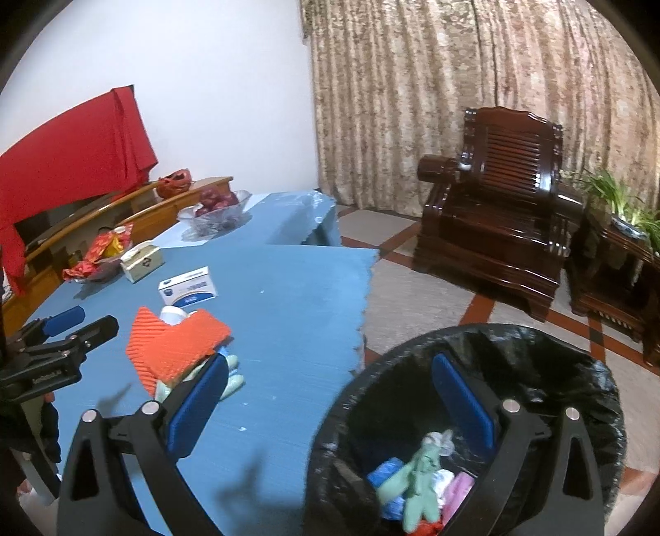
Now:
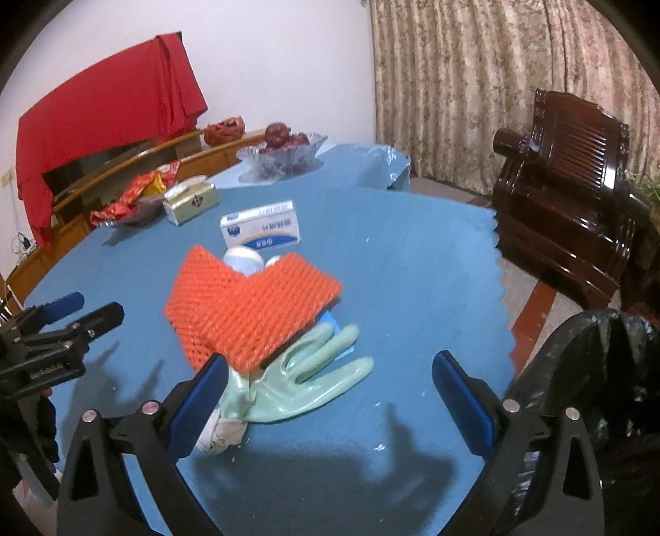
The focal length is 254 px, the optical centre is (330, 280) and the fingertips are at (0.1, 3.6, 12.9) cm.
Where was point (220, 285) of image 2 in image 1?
[157, 333]
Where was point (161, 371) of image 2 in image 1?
[128, 391]
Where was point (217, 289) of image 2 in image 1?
[155, 335]
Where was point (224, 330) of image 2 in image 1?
[157, 360]
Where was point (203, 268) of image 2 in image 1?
[147, 322]
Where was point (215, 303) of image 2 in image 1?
[154, 345]
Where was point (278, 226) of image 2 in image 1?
[198, 287]
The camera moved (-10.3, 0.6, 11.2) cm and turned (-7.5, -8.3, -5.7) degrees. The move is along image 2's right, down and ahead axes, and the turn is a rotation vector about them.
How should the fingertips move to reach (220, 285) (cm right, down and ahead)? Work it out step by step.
Match in image 1: (157, 333)
Lens distortion: too large to triangulate
Depth by eye ≈ 22.1 cm
Right of the camera ≈ -10.3 cm
Down from the camera ≈ 0.4 cm
From the fingertips = (right, down, depth) − fingertips = (-10.3, 0.4, 22.1) − (0.1, 3.6, 12.9) = (-10.4, -3.2, 9.2) cm
Between the fingers? no
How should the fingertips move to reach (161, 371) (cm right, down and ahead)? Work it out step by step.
Match in image 1: (128, 391)
Lens distortion: too large to triangulate
Depth by eye ≈ 20.0 cm
Right of the camera ≈ -16.9 cm
Down from the camera ≈ 9.0 cm
From the fingertips = (right, down, depth) − fingertips = (-16.9, 9.0, 20.0) − (0.1, 3.6, 12.9) = (-17.0, 5.4, 7.1) cm
Between the fingers? no
